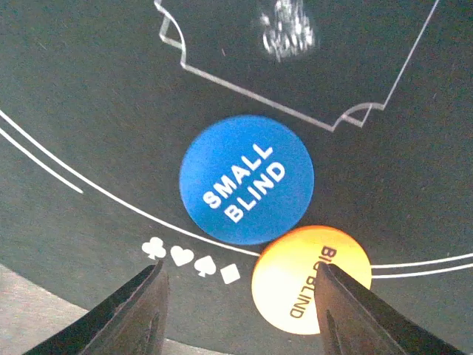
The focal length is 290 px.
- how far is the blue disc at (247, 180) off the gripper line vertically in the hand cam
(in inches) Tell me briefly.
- 1.0 inches up in the wrist view.
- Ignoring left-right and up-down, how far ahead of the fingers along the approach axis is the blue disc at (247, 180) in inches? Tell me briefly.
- Roughly 0.9 inches ahead of the tips.
